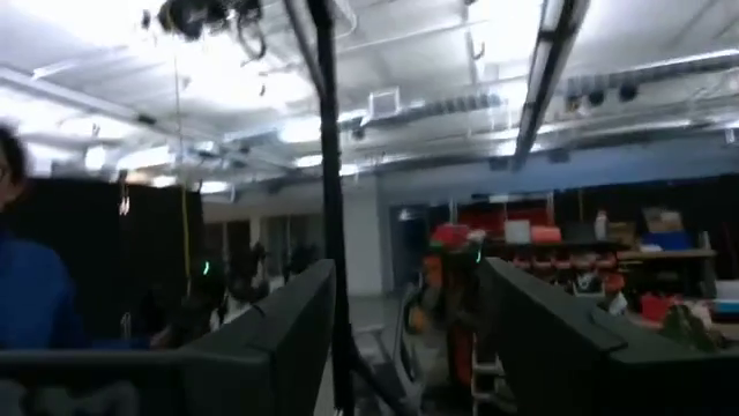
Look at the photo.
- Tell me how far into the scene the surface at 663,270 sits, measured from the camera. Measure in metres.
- around 4.15 m
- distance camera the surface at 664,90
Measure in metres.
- around 4.02 m
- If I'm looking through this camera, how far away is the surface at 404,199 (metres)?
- around 5.04 m
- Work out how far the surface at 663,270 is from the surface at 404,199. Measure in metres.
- around 3.09 m
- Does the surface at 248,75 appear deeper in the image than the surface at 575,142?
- no
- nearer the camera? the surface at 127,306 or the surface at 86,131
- the surface at 127,306
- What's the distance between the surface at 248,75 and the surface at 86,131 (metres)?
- around 2.08 m
